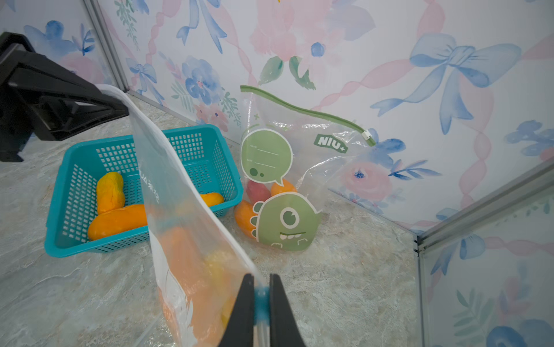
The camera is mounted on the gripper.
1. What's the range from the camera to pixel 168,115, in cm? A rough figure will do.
73 centimetres
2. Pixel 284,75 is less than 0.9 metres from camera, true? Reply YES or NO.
YES
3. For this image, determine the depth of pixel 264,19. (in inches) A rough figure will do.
17 inches
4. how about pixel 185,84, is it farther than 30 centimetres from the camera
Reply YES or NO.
YES
